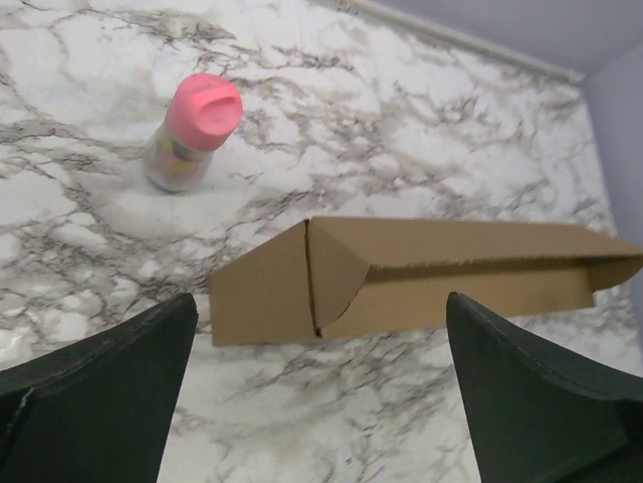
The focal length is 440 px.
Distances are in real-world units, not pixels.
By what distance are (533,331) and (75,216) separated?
21.63 inches

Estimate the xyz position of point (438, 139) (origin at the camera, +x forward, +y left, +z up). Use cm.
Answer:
(55.7, -15.2, 13.2)

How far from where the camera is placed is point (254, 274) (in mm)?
281

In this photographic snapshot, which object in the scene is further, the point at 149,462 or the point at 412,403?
the point at 412,403

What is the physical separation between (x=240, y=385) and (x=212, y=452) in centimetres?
5.4

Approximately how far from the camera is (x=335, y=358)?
41.9 cm

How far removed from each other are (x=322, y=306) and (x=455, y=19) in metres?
0.569

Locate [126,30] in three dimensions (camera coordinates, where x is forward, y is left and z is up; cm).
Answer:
(38.8, 17.1, 18.4)

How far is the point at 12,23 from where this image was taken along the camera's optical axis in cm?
34.6

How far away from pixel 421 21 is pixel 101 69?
0.423 meters

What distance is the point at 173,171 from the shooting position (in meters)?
0.335

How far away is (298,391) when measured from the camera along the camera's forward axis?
0.394 metres

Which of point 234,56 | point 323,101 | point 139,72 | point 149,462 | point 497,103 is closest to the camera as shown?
point 149,462

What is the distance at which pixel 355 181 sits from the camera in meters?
0.477

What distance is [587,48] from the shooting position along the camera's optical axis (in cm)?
72.1

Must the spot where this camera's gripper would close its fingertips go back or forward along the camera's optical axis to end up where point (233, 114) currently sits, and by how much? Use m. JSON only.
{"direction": "forward", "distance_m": 0.133}

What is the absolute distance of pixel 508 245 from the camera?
259 millimetres

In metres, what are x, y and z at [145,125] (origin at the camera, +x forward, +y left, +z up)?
(0.379, 0.150, 0.099)

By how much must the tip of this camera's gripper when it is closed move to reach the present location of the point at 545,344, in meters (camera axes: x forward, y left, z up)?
(-0.055, -0.050, -0.002)

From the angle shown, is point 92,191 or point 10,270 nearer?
point 10,270

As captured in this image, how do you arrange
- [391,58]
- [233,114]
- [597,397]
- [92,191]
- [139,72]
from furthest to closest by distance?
[391,58], [139,72], [92,191], [233,114], [597,397]

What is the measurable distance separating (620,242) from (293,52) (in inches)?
14.29

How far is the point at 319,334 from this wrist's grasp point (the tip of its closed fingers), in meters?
0.072

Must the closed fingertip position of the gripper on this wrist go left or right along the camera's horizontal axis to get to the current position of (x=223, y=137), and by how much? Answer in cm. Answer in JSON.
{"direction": "left", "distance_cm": 6.2}

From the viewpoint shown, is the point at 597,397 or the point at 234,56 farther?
the point at 234,56

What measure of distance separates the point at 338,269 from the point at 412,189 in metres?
0.341

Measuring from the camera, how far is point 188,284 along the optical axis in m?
0.367
